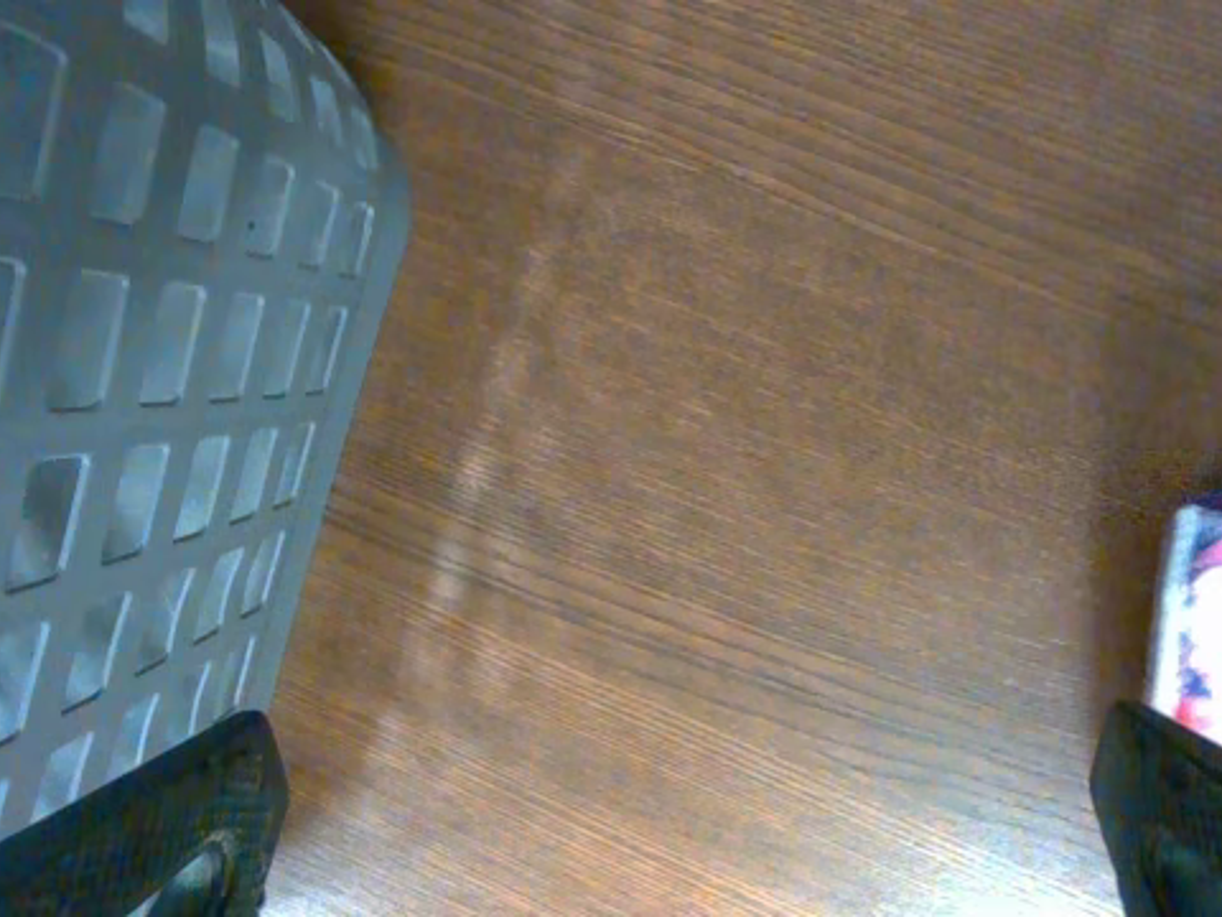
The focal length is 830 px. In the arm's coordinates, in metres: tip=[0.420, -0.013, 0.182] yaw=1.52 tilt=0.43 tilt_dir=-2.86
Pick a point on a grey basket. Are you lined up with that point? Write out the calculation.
Grey basket: pixel (146, 194)
Spot straight below the gripper: (774, 532)
Gap right in the picture ≈ -0.115 m
Gap up in the picture ≈ 0.081 m
Picture right, in the arm's axes = (cos(yaw), sin(yaw)) = (cos(1.52), sin(1.52)) = (0.051, 0.999)
Picture up, in the arm's axes = (-sin(yaw), cos(yaw)) = (-0.999, 0.051)
Move = gap right * picture right + gap up * picture up = -0.115 * (0.051, 0.999) + 0.081 * (-0.999, 0.051) = (-0.087, -0.111) m
Target = tip + move = (0.420, -0.013) + (-0.087, -0.111) = (0.333, -0.124) m
Length of the move = sqrt((-0.087)^2 + (-0.111)^2) = 0.141 m
Lined up (within 0.02 m)? 0.141 >= 0.02, so no
